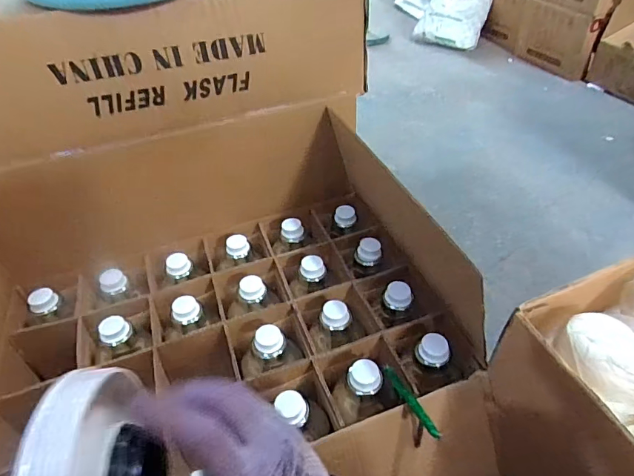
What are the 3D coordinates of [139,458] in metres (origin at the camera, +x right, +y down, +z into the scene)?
(-0.095, 0.118, 0.234)

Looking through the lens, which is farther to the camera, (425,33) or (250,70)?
(425,33)

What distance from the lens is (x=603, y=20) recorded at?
4.692ft

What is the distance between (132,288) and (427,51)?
1.83 m

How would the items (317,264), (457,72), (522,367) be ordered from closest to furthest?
(522,367)
(317,264)
(457,72)

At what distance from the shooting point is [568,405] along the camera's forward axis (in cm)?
47.4

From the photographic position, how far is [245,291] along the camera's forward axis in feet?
2.43

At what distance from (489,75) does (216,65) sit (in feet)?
5.44

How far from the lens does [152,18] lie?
0.58 m

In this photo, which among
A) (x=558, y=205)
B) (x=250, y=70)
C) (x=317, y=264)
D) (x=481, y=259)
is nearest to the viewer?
(x=250, y=70)

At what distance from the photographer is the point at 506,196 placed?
1603 millimetres

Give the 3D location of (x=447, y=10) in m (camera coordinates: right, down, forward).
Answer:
(0.559, -0.970, 1.842)

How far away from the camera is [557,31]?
164.4 centimetres

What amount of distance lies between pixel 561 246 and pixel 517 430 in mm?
1102

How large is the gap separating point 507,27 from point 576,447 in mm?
1920

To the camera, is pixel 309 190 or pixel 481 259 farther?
pixel 481 259

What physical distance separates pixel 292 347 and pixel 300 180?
317 millimetres

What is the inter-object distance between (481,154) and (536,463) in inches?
51.79

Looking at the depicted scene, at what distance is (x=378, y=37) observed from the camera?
2042 millimetres

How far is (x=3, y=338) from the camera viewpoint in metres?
0.69

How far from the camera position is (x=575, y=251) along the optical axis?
4.837 feet

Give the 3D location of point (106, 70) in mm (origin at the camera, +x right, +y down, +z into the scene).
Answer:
(-287, -229, 593)

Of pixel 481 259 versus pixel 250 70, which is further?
pixel 481 259
